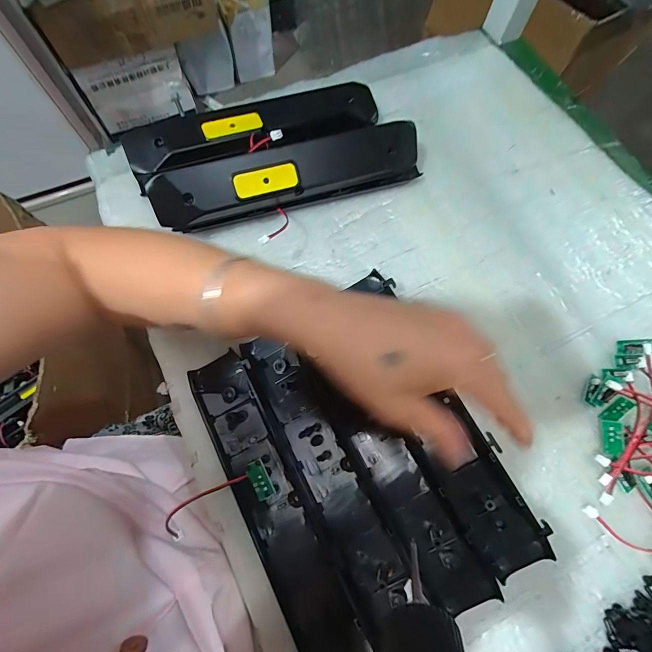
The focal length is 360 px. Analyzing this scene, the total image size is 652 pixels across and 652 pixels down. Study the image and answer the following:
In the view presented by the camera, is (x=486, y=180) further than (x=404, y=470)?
Yes

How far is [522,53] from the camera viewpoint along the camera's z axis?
1.599 ft

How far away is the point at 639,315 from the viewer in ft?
1.215

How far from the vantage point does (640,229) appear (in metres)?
0.400

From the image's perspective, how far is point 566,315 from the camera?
1.199 feet

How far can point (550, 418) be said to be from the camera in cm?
33.1

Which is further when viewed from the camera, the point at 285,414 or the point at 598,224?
the point at 598,224

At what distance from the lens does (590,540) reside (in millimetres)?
300

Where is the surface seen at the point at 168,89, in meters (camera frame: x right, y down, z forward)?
(-0.588, -0.881, 1.330)

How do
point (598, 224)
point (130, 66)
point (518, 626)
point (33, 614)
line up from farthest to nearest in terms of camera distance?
point (130, 66), point (598, 224), point (518, 626), point (33, 614)

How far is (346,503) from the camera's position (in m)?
0.302

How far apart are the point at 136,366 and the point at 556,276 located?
1007mm

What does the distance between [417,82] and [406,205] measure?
200 millimetres

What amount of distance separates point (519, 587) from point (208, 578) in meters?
0.245

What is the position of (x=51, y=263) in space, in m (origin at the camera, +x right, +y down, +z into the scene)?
(-0.172, -0.039, 0.224)

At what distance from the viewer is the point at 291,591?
28.1cm

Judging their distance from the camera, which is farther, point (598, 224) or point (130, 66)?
point (130, 66)

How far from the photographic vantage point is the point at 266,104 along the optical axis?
38.7 centimetres

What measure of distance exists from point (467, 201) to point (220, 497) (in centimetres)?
39.1

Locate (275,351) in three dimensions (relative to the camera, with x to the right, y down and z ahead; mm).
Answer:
(-47, 24, 334)

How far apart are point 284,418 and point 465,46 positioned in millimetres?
546

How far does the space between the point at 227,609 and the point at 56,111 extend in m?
1.382

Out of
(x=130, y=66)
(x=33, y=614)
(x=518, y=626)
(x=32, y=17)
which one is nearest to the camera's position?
(x=33, y=614)
